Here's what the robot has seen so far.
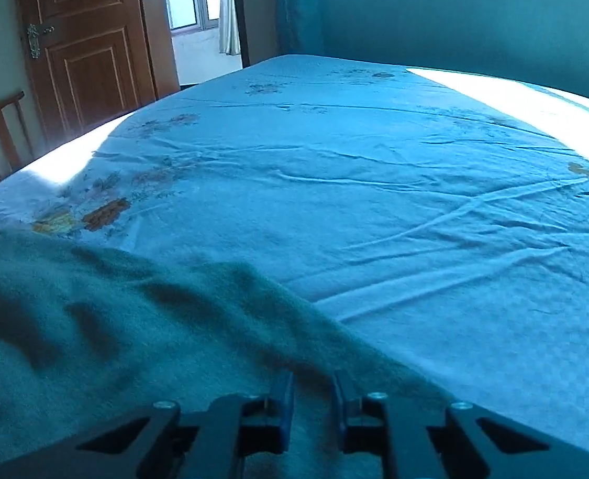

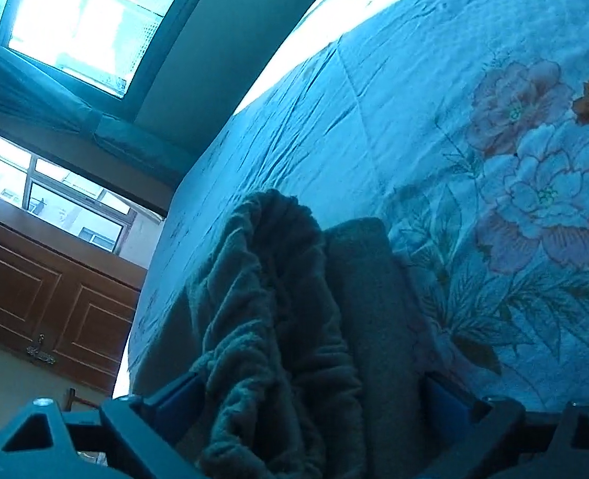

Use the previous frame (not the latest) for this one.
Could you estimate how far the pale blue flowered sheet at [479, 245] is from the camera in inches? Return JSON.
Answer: {"result_in": 10.1}
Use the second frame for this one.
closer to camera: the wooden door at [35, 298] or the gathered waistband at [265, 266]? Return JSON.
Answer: {"result": "gathered waistband"}
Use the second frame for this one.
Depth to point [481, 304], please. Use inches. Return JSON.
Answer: {"result_in": 4.7}
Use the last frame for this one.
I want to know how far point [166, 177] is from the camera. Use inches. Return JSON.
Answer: {"result_in": 67.8}
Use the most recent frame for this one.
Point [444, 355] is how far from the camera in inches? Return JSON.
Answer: {"result_in": 4.7}
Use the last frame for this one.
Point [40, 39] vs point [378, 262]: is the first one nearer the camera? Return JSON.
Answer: {"result": false}
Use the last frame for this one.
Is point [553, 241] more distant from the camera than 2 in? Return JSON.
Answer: {"result": true}
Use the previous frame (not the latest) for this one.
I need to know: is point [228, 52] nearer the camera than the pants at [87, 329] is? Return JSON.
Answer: {"result": false}
